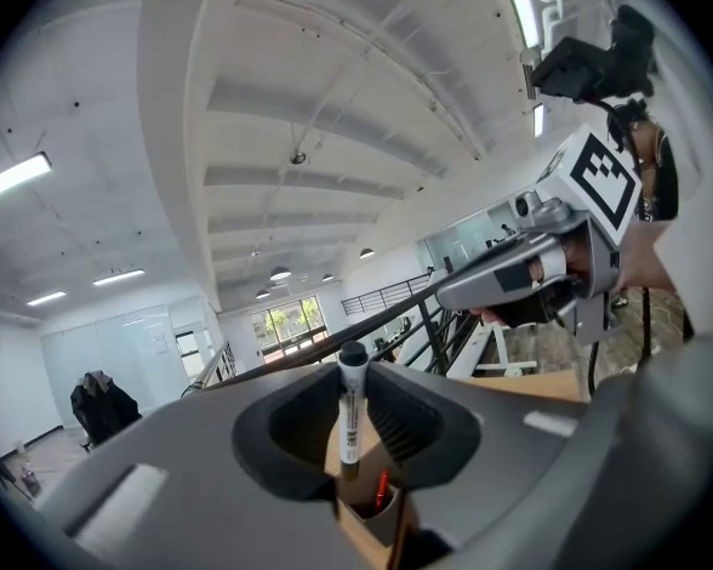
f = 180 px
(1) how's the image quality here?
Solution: Bright, strong fisheye distortion, a bit soft
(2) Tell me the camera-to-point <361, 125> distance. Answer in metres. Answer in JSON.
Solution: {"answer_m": 2.32}
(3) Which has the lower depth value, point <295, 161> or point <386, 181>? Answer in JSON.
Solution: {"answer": "point <295, 161>"}
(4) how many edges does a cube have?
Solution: 12
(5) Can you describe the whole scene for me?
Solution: A gripper with dark fingers holds a white marker upright above a small container with something red in it. On the right, a hand is in a grey handheld device that has a black-and-white square tag on it. Behind is a big white room with ceiling lights, black railings, a window and a dark jacket draped over something on the left.
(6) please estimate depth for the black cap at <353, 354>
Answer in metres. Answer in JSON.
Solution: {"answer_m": 0.10}
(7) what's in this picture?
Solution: A wide-angle view of a gripper pinching a marker in a bright white indoor space, with a second tagged device held by someone on the right.
